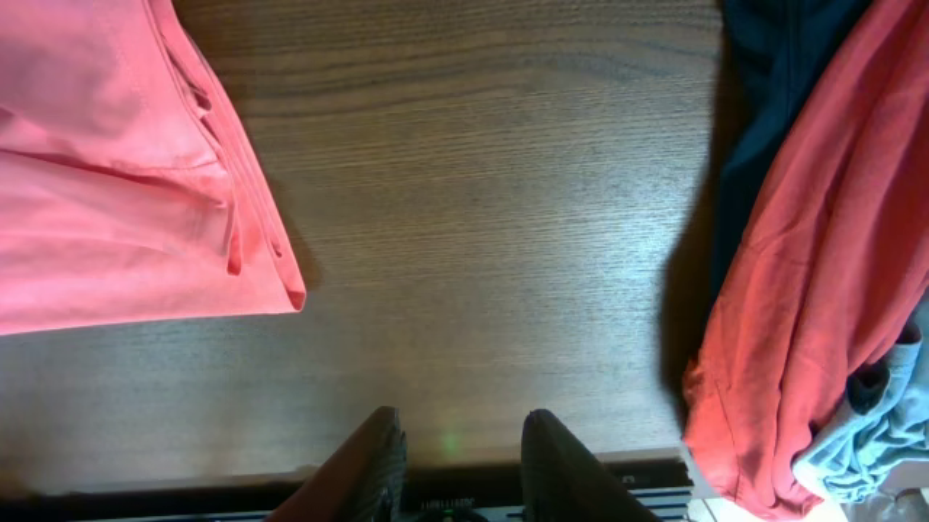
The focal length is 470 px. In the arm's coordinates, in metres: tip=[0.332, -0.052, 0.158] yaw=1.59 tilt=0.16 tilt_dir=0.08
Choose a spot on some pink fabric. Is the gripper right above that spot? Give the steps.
Pink fabric: at (142, 237)
Where the gripper would land: (459, 143)
Gap right in the image ~ -0.180 m
Gap up in the image ~ -0.056 m
Image right, in the arm's axes = (cos(yaw), sin(yaw)) = (cos(1.59), sin(1.59)) = (-0.019, 1.000)
Image up, in the arm's axes = (-sin(yaw), cos(yaw)) = (-1.000, -0.019)
Move = gap right * image right + gap up * image up = -0.180 * (-0.019, 1.000) + (-0.056) * (-1.000, -0.019) = (0.059, -0.179) m
New position = tip + move = (0.332, -0.052) + (0.059, -0.179) = (0.391, -0.231) m
Length of the move = sqrt(0.059**2 + (-0.179)**2) = 0.188 m
Lined up (within 0.02 m)? 0.188 >= 0.02, so no
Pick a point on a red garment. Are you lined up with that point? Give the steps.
Red garment: at (823, 287)
Where the gripper would land: (459, 143)
Gap right in the image ~ 0.178 m
Gap up in the image ~ -0.055 m
Image right, in the arm's axes = (cos(yaw), sin(yaw)) = (cos(1.59), sin(1.59)) = (-0.019, 1.000)
Image up, in the arm's axes = (-sin(yaw), cos(yaw)) = (-1.000, -0.019)
Move = gap right * image right + gap up * image up = 0.178 * (-0.019, 1.000) + (-0.055) * (-1.000, -0.019) = (0.052, 0.179) m
New position = tip + move = (0.332, -0.052) + (0.052, 0.179) = (0.384, 0.127) m
Length of the move = sqrt(0.052**2 + 0.179**2) = 0.186 m
Lined up (within 0.02 m)? 0.186 >= 0.02, so no
